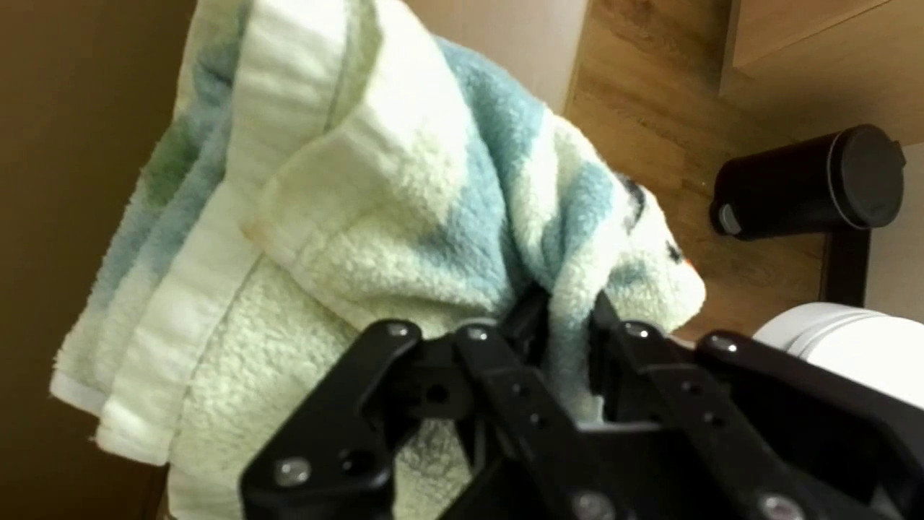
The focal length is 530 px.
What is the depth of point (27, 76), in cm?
30.6
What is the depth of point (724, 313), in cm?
123.6
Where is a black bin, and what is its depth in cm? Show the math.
Position in the image: (800, 183)
Edge pixels: (804, 141), (811, 233)
Span in the image = √((811 - 804)² + (233 - 141)²) = 92 px
Physical span ≈ 19.0 cm
Depth = focal length · physical span / span in the image = 530 · 19.0 / 92 = 109.5 cm
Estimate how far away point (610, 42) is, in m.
1.138
